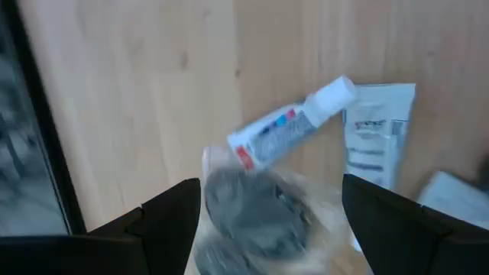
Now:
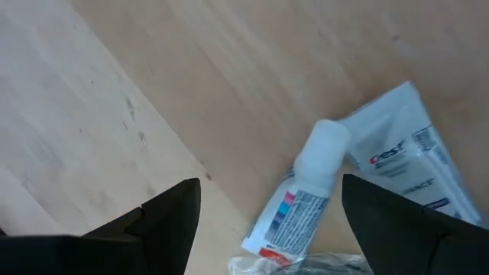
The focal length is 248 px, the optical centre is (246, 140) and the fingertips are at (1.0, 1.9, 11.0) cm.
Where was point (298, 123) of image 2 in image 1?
[327, 72]
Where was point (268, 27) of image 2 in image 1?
out of view
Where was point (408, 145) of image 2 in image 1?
[385, 125]
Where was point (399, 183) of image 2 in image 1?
[363, 144]
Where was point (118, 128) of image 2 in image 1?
out of view
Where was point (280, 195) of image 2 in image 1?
[283, 111]
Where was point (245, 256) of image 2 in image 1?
[224, 147]
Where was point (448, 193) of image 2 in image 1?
[385, 165]
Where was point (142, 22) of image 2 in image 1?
out of view
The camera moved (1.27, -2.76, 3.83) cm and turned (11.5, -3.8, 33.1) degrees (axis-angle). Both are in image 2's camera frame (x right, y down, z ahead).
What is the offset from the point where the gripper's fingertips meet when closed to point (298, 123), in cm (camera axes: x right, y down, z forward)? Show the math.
Same point in image 1: (327, 72)
Lens distortion: small
Corrected for the turn = (327, 72) rotated by (-11.5, 3.8, -33.1) degrees = (305, 84)
Shift in y = 84 - 123 = -39 px
Pixels from centre = 84 - 140 = -56 px
Depth = (focal length * move down - pixels from centre * move ahead) / shift = (248 * (-2.76) - (-56) * 3.83) / (-39) = (-684.48 - (-214.48)) / (-39) = -470 / (-39) = 12.1 cm
Right of the camera = (x - centre x) * depth / focal length = (298 - 246) * 12.1 / 248 = 2.5 cm
Down from the camera = (y - centre y) * depth / focal length = (123 - 140) * 12.1 / 248 = -0.8 cm
From the fingertips = (right, down, depth) - fingertips = (2.5, -0.8, 12.1) - (1.0, 1.9, 11.0) = (1.5, -2.7, 1.1) cm
Between the fingers? no
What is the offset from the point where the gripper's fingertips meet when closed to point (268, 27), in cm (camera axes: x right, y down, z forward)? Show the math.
Same point in image 1: out of view, so can't triangulate
Depth by eye: about 10.4 cm
Right of the camera = (x - centre x) * depth / focal length = (268 - 246) * 10.4 / 248 = 0.9 cm
Down from the camera = (y - centre y) * depth / focal length = (27 - 140) * 10.4 / 248 = -4.7 cm
From the fingertips = (right, down, depth) - fingertips = (0.9, -4.7, 10.4) - (1.0, 1.9, 11.0) = (-0.1, -6.6, -0.6) cm
Between the fingers? no
